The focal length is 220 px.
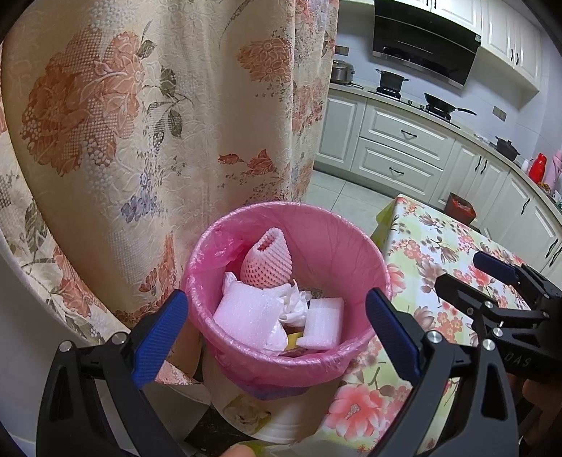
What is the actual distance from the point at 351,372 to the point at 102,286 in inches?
11.16

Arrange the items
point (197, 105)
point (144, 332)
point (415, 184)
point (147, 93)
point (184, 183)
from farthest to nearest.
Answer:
1. point (415, 184)
2. point (184, 183)
3. point (197, 105)
4. point (147, 93)
5. point (144, 332)

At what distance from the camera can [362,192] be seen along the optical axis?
1748 mm

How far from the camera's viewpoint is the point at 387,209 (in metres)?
0.601

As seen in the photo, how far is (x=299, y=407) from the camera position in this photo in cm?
26.9

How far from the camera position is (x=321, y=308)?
32.8 centimetres

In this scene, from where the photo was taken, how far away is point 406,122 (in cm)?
132.6

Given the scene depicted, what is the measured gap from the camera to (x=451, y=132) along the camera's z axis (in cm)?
116.8

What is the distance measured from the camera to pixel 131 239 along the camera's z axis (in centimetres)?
14.2

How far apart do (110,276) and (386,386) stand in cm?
32.3

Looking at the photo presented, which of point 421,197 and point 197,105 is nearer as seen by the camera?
point 197,105

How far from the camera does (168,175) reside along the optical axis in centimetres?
21.1

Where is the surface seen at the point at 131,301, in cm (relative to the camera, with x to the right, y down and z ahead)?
(-13.3, 6.6, 16.0)

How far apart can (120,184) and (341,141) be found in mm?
1781

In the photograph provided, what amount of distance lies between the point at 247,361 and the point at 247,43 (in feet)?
1.124

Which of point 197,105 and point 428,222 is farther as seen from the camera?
point 428,222

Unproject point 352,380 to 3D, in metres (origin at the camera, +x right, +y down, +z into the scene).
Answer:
(0.088, 0.184, 0.215)

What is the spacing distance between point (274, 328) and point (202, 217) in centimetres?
18.1

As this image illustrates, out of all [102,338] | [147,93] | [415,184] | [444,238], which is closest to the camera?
[102,338]

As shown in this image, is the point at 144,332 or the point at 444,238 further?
the point at 444,238

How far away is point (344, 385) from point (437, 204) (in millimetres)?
1845

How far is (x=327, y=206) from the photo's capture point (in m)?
1.544

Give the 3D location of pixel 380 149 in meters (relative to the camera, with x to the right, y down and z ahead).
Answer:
(0.777, -0.619, 1.542)
